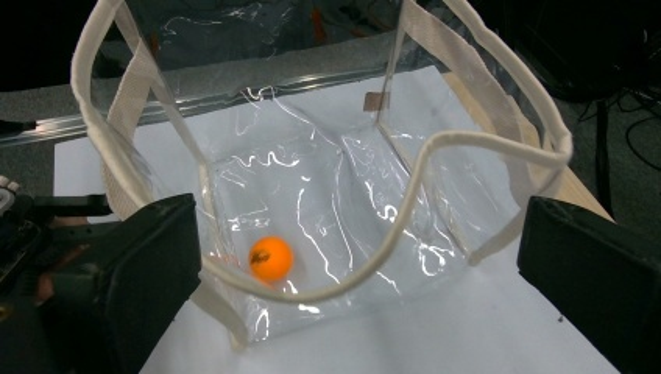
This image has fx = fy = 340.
Q1. I'm wondering whether the orange ball is less wide than 2in.
A1. Yes.

Q2. Estimate how far from the lens the bag is.
A2. I'd estimate 16in.

